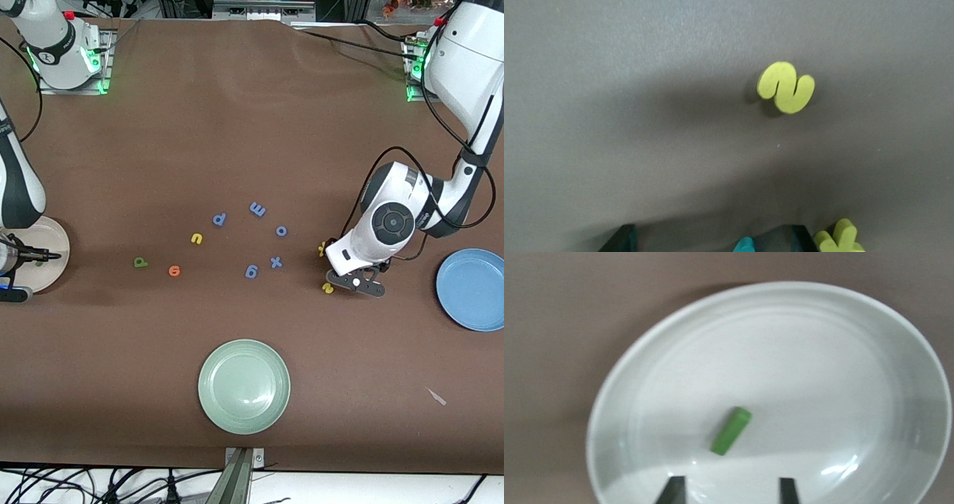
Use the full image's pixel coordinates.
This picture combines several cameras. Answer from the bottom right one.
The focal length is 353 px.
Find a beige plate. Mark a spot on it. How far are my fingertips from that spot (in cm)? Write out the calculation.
Where the fingertips would meet: pixel (734, 497), depth ≈ 16.4 cm
Beige plate: pixel (828, 379), depth ≈ 20.0 cm
Forward = object depth − fingertip depth = 20.0 − 16.4 = 3.6 cm
Right of the fingertips ≈ 5.1 cm
Down from the fingertips ≈ -5.5 cm
Straight-line distance = √(forward² + right² + down²) = √(3.6² + 5.1² + (-5.5)²) = 8.3 cm
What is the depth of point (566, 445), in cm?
20.1
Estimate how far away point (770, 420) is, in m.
0.207
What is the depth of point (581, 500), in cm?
21.8
